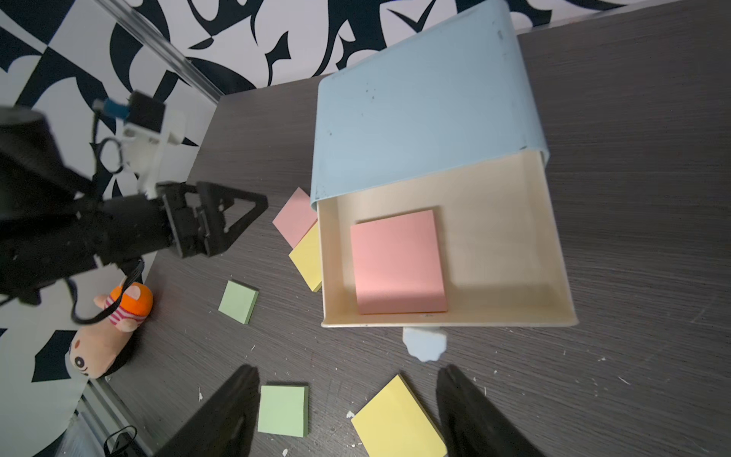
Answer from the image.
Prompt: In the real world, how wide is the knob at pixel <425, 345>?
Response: 2.8 cm.

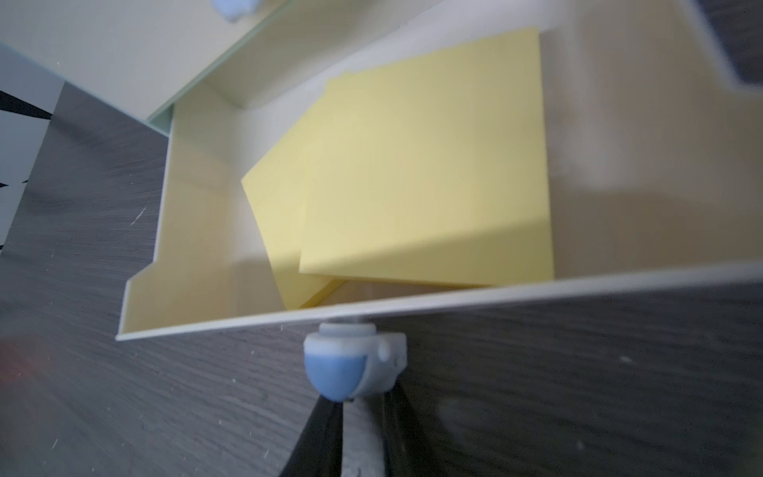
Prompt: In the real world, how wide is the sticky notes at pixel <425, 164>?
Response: 6.9 cm.

